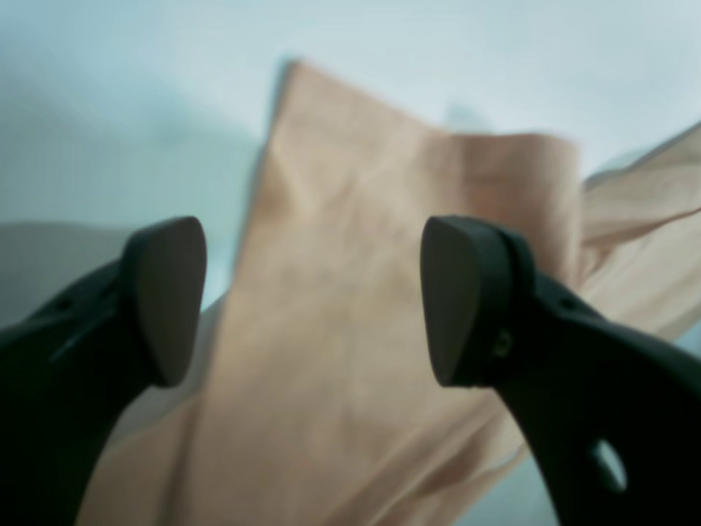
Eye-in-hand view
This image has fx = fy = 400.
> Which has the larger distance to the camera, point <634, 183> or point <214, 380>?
point <634, 183>
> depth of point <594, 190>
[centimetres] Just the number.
22.8
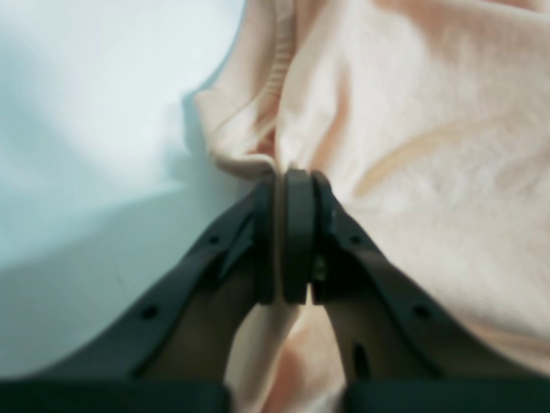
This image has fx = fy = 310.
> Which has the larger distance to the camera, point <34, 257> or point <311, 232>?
point <34, 257>
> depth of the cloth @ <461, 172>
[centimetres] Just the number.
13.8
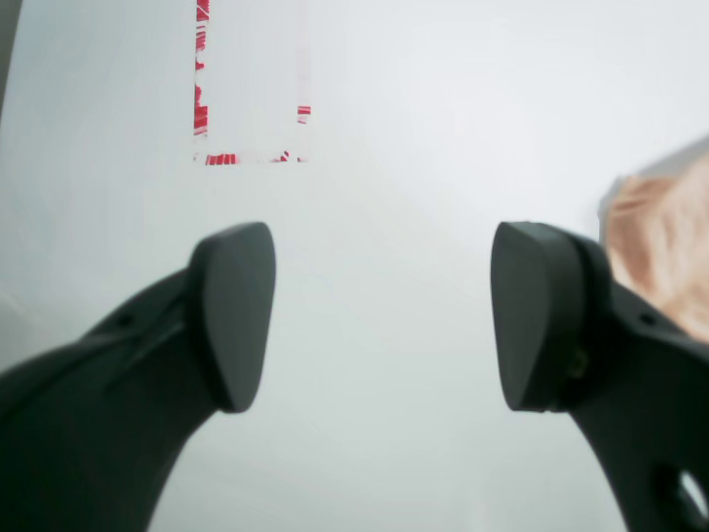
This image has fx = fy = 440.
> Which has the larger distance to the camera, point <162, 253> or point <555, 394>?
point <162, 253>
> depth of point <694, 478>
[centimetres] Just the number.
5.8
